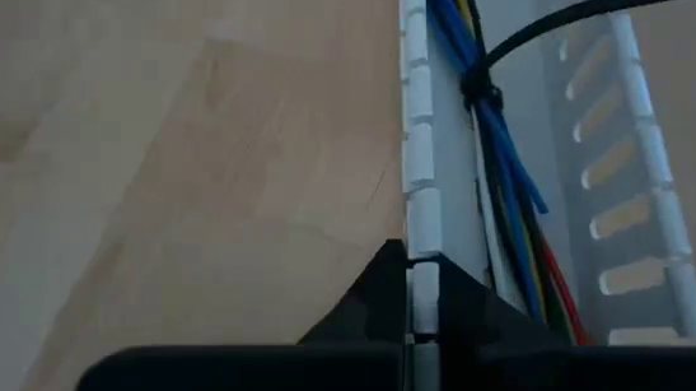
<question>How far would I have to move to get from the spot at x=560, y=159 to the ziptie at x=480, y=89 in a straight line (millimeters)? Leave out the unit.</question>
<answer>38</answer>
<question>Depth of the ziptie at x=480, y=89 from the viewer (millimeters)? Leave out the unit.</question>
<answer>138</answer>
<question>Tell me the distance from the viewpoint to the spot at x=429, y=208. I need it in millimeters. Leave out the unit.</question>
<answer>94</answer>
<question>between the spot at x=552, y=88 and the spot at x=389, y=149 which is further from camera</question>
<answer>spot at x=552, y=88</answer>
